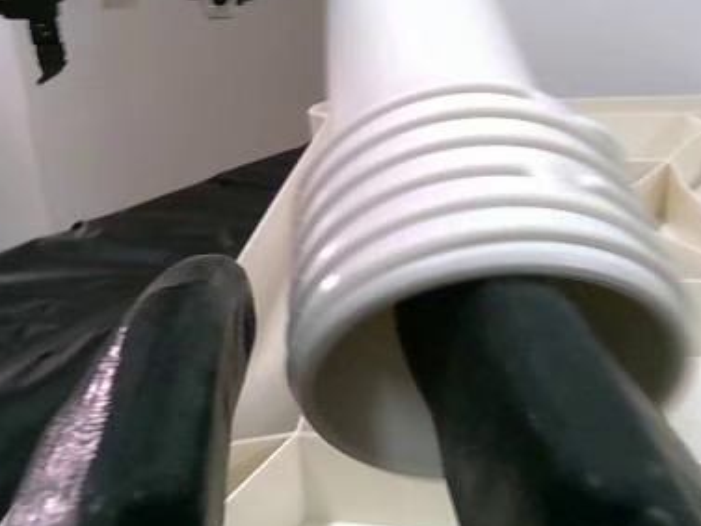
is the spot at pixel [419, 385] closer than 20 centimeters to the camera yes
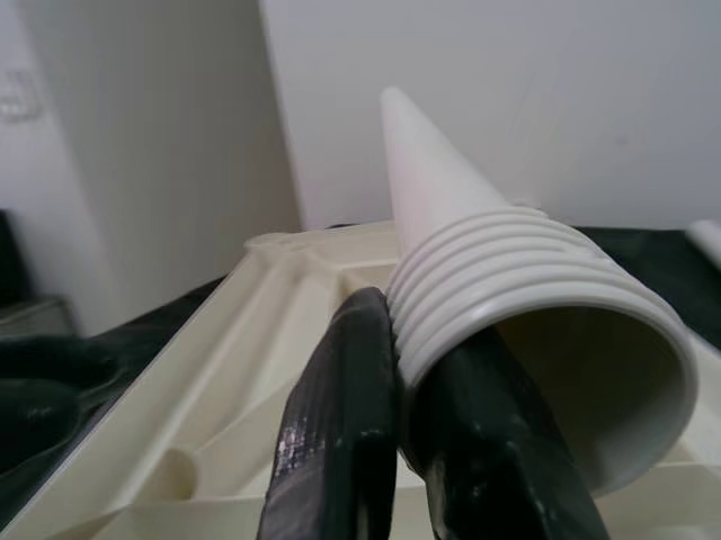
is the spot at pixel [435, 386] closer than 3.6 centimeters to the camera no
